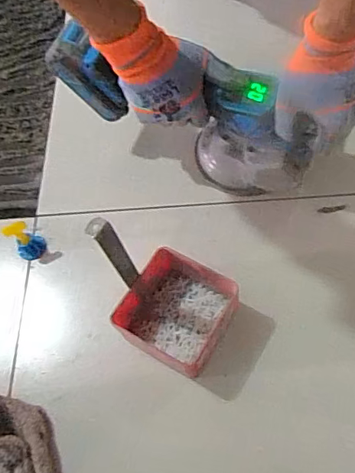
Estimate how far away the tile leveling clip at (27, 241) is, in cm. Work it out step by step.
Edges: (13, 222), (40, 259)
Physical size ≈ 5.5 cm
Apparent size = √((40 - 13)² + (259 - 222)²) = 46 px
Focal length ≈ 450 px
Distance from the camera = focal length · physical size / apparent size = 450 · 5.5 / 46 = 53.8 cm
